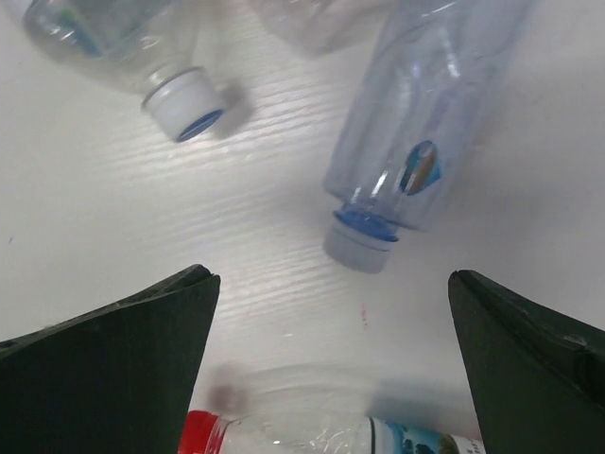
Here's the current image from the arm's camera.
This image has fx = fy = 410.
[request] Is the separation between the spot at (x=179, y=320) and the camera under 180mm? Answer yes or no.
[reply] Yes.
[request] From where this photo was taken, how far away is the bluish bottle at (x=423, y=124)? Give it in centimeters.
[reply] I'd estimate 16cm.
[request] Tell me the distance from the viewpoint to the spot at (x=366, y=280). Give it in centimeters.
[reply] Looks like 23cm.
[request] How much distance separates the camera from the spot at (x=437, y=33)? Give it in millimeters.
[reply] 153mm from the camera.
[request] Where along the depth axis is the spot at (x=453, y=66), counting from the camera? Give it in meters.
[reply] The spot at (x=453, y=66) sits about 0.16m away.
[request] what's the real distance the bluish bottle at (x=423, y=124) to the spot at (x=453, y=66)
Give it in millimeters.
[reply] Looks like 25mm.
